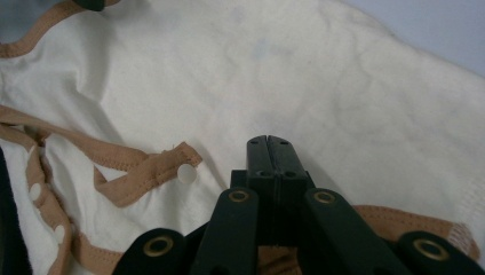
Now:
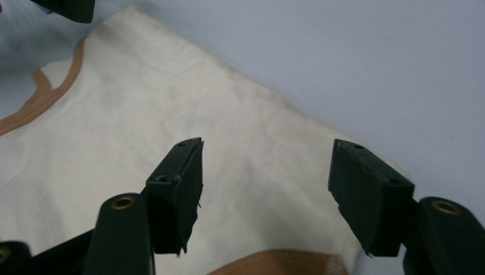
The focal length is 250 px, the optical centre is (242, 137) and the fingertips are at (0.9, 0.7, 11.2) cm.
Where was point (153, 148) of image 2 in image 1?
[216, 77]
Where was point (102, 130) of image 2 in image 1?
[156, 53]
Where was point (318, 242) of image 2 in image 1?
[432, 205]
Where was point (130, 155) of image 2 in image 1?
[189, 83]
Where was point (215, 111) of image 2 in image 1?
[293, 38]
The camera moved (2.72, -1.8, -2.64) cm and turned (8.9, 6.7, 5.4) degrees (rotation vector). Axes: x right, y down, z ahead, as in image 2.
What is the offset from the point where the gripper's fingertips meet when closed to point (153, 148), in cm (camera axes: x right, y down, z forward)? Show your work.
Same point in image 1: (216, 77)
Lens distortion: small
Corrected for the turn = (216, 77) rotated by (-8.9, -6.7, -5.4) degrees = (183, 120)
Disparity in x = 183 - 153 = 30 px
Pixels from centre = 183 - 242 = -59 px
Depth = (focal length × move right - pixels from centre × move ahead) / disparity = (250 × 2.72 - (-59) × (-2.64)) / 30 = (680 - 155.76) / 30 = 524.24 / 30 = 17.5 cm
Right of the camera = (x - centre x) × depth / focal length = (153 - 242) × 17.5 / 250 = -6.2 cm
Down from the camera = (y - centre y) × depth / focal length = (148 - 137) × 17.5 / 250 = 0.8 cm
From the fingertips = (right, down, depth) - fingertips = (-6.2, 0.8, 17.5) - (0.9, 0.7, 11.2) = (-7.1, 0.1, 6.3) cm
Between the fingers? no
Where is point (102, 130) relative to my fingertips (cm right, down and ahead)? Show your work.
Same point in image 1: (156, 53)
Lens distortion: small
Corrected for the turn = (156, 53) rotated by (-8.9, -6.7, -5.4) degrees = (120, 101)
Disparity in y = 101 - 130 = -29 px
Pixels from centre = 101 - 137 = -36 px
Depth = (focal length × move down - pixels from centre × move ahead) / disparity = (250 × (-1.8) - (-36) × (-2.64)) / (-29) = (-450 - 95.04) / (-29) = -545.04 / (-29) = 18.8 cm
Right of the camera = (x - centre x) × depth / focal length = (102 - 242) × 18.8 / 250 = -10.5 cm
Down from the camera = (y - centre y) × depth / focal length = (130 - 137) × 18.8 / 250 = -0.5 cm
From the fingertips = (right, down, depth) - fingertips = (-10.5, -0.5, 18.8) - (0.9, 0.7, 11.2) = (-11.4, -1.2, 7.6) cm
Between the fingers? no
